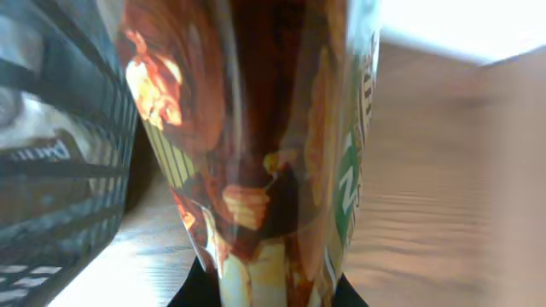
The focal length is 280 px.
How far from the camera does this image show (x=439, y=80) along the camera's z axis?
428 mm

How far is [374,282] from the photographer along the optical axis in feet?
1.235

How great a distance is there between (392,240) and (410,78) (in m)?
0.242

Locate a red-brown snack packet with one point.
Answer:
[255,153]

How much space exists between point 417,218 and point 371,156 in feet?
0.369

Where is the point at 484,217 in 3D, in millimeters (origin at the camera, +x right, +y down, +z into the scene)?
(320, 97, 410)

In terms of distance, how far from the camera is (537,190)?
36.8cm

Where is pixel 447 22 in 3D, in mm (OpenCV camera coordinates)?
(240, -176, 372)

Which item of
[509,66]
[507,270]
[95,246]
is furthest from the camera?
[509,66]

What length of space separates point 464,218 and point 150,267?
1.452ft

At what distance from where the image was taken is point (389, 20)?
0.384 m

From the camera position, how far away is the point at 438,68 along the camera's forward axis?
430 millimetres

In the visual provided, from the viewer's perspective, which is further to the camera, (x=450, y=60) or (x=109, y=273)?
(x=450, y=60)

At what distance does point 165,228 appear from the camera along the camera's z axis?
339 millimetres

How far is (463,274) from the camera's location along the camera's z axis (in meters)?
0.400

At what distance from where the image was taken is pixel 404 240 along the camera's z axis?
1.280 ft

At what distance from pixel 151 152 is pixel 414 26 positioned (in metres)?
0.398

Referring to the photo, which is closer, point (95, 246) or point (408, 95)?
point (95, 246)
